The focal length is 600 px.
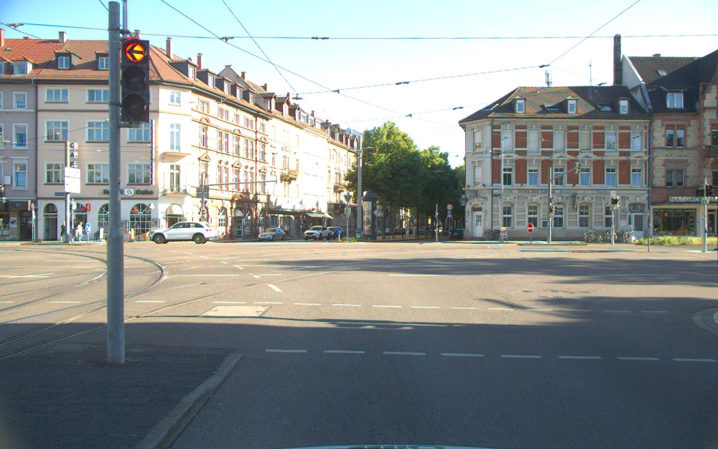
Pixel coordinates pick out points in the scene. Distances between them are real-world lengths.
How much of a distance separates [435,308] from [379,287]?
3154 millimetres

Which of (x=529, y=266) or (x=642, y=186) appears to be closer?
(x=529, y=266)

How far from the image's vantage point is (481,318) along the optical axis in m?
9.60

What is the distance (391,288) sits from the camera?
1347cm

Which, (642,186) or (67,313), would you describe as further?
(642,186)

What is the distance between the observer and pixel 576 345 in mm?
7634

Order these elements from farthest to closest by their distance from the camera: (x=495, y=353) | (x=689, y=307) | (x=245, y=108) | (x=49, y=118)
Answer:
(x=245, y=108) > (x=49, y=118) > (x=689, y=307) > (x=495, y=353)

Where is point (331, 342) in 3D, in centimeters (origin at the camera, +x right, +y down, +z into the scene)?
(-41, 144, 751)

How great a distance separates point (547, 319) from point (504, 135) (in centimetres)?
5047

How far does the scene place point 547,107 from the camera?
59.1 metres

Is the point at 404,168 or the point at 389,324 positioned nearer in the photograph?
the point at 389,324

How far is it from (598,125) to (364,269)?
46858mm

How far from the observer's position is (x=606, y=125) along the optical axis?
2290 inches

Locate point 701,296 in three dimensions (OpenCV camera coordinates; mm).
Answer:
(7133, 1537, 12797)

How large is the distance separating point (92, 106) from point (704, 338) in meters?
58.7

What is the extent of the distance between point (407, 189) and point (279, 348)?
2475 inches

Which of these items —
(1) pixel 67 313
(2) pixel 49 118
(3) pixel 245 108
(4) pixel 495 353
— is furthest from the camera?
(3) pixel 245 108

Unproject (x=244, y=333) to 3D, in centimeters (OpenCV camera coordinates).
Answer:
(-158, 141, 788)

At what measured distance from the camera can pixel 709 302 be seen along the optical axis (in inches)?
475

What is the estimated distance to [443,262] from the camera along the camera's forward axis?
21626mm

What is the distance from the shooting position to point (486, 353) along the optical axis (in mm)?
7159

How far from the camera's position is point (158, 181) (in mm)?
57160

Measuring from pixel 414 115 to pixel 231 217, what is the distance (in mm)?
46733
